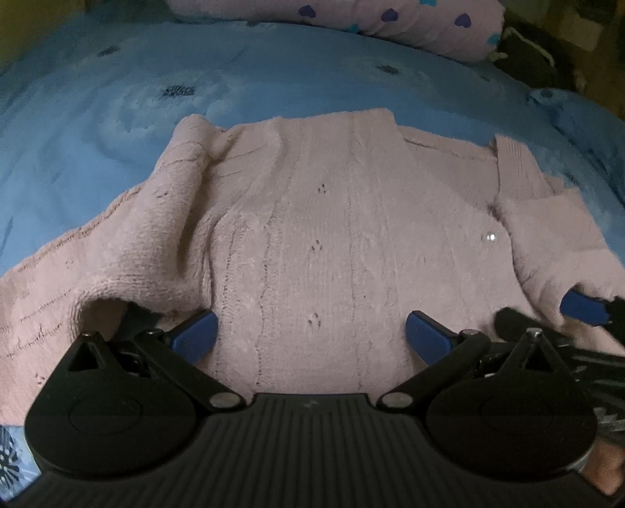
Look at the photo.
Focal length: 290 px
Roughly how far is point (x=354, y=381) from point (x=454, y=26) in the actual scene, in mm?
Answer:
Around 761 mm
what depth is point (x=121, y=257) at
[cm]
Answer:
Around 9.7 cm
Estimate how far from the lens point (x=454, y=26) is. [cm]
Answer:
Around 49.1 cm
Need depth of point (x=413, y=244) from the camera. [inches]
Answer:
Around 7.8 in
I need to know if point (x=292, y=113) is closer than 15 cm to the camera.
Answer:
No
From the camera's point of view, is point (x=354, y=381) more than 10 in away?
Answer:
No
